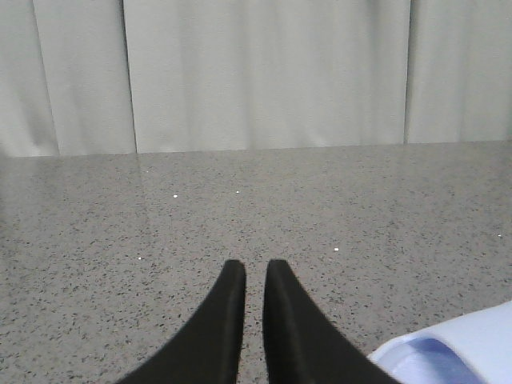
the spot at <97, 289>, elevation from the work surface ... 0.0 cm
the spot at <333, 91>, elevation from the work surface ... 8.7 cm
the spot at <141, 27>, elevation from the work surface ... 18.9 cm
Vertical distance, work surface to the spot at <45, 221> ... 0.0 cm
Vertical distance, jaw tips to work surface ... 10.4 cm
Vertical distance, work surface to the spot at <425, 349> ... 2.0 cm
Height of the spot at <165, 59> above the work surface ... 14.4 cm
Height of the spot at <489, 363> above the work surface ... 4.7 cm
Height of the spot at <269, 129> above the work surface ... 2.7 cm
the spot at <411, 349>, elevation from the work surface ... 2.2 cm
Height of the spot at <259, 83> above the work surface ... 10.2 cm
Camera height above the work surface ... 17.4 cm
